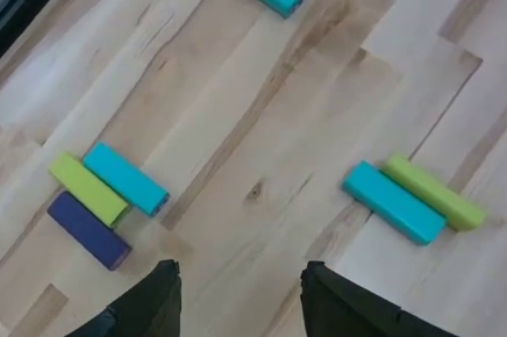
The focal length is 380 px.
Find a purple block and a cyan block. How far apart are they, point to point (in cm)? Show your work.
Purple block: at (73, 217), depth ≈ 31.1 cm
Cyan block: at (369, 185), depth ≈ 28.4 cm
Gap in the image plane ≈ 23.4 cm
Depth gap = 31.1 − 28.4 = 2.7 cm
Distance = √(gap in the image plane² + depth gap²) = √(23.4² + 2.7²) = 23.6 cm
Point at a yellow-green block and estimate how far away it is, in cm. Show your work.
Location: (464, 215)
Edge pixels: (384, 163), (478, 226)
Apparent size = √((478 − 384)² + (226 − 163)²) = 113 px
Actual size ≈ 7.6 cm
Depth = focal length × actual size / apparent size = 380 × 7.6 / 113 = 25.6 cm
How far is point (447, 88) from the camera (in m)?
0.303
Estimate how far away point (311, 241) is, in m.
0.297
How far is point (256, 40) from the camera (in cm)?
33.2
